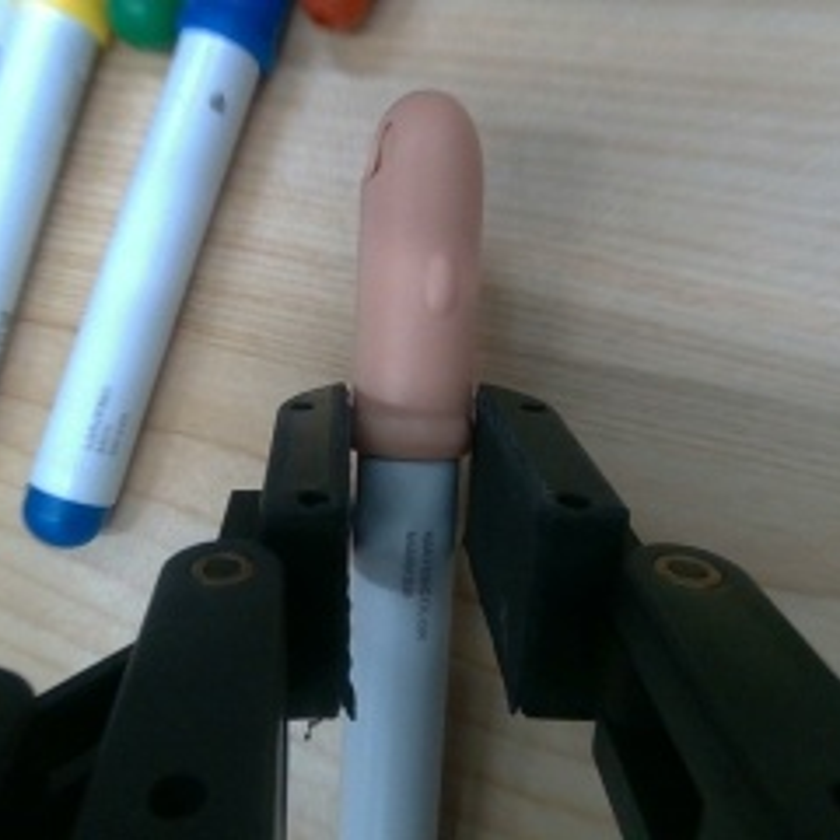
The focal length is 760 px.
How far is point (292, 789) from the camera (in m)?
0.128
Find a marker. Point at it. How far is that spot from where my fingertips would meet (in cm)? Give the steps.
Where the fingertips would meet: at (394, 463), depth: about 11.2 cm
Marker: at (197, 89), depth: about 12.6 cm
Ahead = object depth - fingertip depth = 12.6 - 11.2 = 1.4 cm
Right of the fingertips: about -3.2 cm
Down from the fingertips: about -6.1 cm
Distance = sqrt(ahead^2 + right^2 + down^2) = sqrt(1.4^2 + (-3.2)^2 + (-6.1)^2) = 7.0 cm
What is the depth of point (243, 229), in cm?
13.8
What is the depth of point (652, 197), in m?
0.122
